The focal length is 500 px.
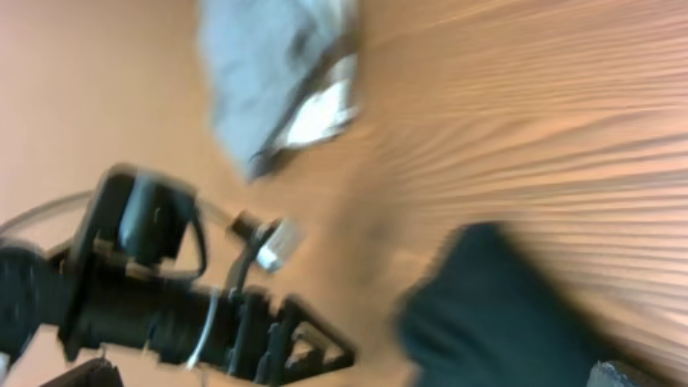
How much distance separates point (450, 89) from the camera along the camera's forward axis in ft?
1.44

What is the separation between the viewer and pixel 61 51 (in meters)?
0.78

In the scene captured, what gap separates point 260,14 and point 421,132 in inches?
10.39

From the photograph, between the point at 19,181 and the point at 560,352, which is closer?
the point at 560,352

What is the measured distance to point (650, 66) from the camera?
0.990ft

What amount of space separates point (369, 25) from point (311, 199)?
0.715 ft

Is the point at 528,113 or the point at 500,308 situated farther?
the point at 528,113

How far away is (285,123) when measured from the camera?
58.4cm

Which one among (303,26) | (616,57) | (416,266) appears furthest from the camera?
(303,26)

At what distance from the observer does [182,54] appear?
0.87 metres

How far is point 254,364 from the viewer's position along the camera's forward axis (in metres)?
0.34

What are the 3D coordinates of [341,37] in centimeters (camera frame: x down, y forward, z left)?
(-17.2, 55.2, 0.2)

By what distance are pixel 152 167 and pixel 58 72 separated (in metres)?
0.20

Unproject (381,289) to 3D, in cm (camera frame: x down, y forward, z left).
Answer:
(9.8, 50.1, -3.8)

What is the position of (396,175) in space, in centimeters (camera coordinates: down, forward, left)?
(-1.8, 49.2, -5.3)

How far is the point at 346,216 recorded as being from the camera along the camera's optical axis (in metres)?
0.56

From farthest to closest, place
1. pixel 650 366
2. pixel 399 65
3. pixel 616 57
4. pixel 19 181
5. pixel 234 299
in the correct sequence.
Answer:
pixel 19 181 > pixel 399 65 > pixel 234 299 > pixel 616 57 > pixel 650 366

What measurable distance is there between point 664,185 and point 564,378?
0.13 meters

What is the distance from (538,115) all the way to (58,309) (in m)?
0.35

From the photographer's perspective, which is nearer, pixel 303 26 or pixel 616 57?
pixel 616 57

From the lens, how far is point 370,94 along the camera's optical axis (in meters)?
0.54

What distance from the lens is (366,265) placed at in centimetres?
52.3

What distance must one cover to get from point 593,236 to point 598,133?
0.07 meters
